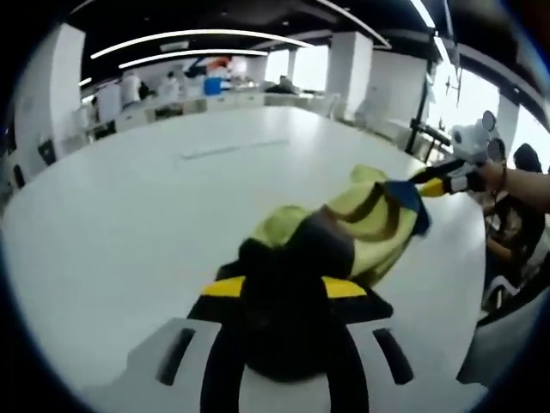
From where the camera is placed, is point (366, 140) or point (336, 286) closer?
point (336, 286)

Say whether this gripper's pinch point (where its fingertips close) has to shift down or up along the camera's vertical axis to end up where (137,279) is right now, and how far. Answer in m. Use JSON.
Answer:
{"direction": "down", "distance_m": 0.027}

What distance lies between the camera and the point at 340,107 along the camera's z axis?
10.844ft

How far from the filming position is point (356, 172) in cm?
33.0

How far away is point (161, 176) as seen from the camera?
0.282 metres

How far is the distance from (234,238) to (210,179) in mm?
139

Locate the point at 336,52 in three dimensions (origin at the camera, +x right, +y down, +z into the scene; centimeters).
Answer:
(133.2, -364.4, 319.2)

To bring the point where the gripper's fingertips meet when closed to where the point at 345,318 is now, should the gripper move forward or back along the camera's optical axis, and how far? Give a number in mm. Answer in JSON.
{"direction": "back", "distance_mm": 60}

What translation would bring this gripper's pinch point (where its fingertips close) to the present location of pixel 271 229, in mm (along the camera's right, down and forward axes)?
(-7, -27, 36)

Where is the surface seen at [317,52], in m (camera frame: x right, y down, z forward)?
(1.058, -4.425, 3.990)

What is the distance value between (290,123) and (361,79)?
4.193 metres

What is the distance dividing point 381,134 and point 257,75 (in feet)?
14.166

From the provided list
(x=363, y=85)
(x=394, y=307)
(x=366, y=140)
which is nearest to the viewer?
(x=394, y=307)

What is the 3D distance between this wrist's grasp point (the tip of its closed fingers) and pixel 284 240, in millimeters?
36

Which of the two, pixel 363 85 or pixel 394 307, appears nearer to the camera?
pixel 394 307

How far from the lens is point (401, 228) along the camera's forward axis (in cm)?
19.9

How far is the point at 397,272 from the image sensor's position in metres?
0.168

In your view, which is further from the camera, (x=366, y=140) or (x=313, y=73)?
(x=313, y=73)

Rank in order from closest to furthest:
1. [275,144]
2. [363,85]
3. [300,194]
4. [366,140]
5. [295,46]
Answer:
1. [300,194]
2. [275,144]
3. [366,140]
4. [363,85]
5. [295,46]

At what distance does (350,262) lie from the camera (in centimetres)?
14.0

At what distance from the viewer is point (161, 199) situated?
0.233 metres

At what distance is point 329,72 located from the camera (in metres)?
3.650

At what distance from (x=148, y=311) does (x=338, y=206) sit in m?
0.256

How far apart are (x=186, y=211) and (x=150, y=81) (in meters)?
6.676

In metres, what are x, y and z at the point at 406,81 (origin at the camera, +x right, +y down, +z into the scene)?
(3.021, -2.925, 2.884)

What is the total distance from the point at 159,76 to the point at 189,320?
6807 millimetres

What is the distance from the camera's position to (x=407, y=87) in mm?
2941
